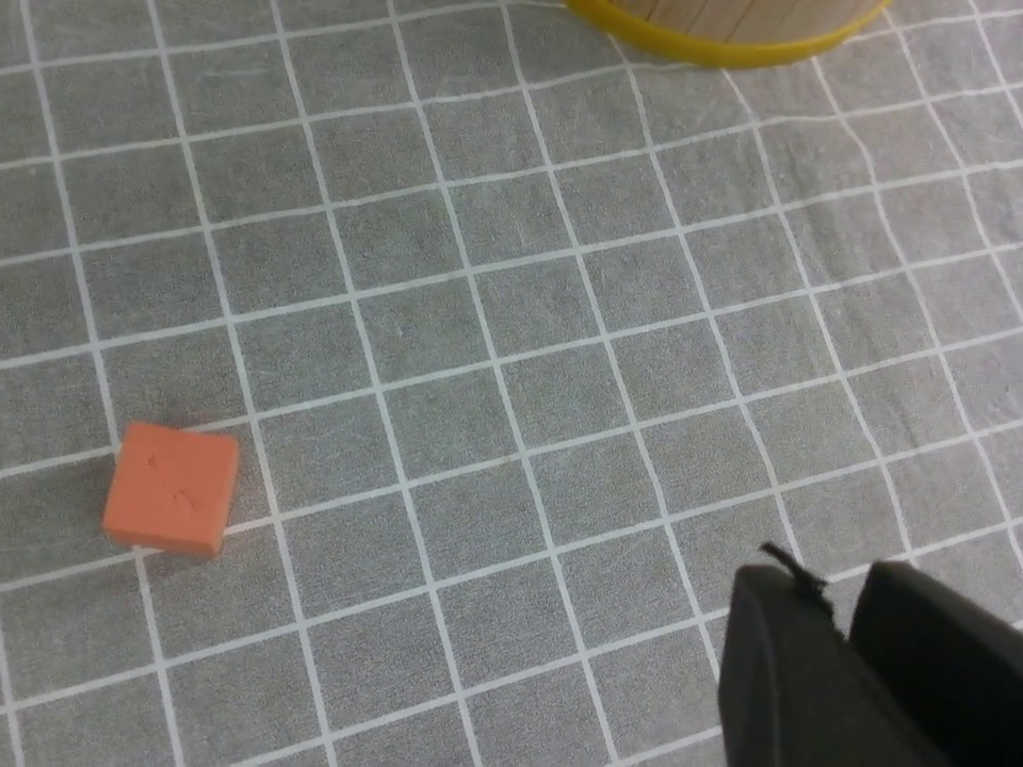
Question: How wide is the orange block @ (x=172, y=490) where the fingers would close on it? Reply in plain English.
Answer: 3.7 centimetres, roughly.

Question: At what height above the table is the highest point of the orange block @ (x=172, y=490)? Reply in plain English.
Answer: It reaches 3.4 centimetres.

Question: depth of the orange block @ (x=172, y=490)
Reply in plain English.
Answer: That's 31.4 centimetres.

